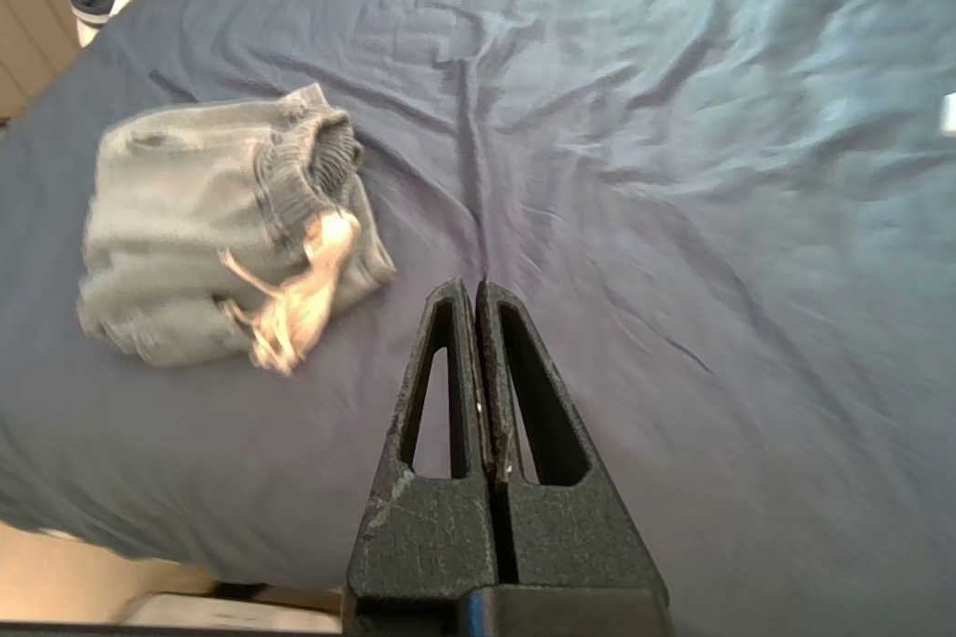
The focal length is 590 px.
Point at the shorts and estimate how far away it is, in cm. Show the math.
Position in the image: (195, 236)
Opposite edges: (84, 257), (364, 193)
Span in the image = sqrt((364 - 84)^2 + (257 - 193)^2) = 287 px
Real span ≈ 24.5 cm
Distance from the camera = focal length * real span / span in the image = 590 * 24.5 / 287 = 50.4 cm
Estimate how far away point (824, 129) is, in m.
0.552
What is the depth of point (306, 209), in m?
0.484
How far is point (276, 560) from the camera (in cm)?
49.6
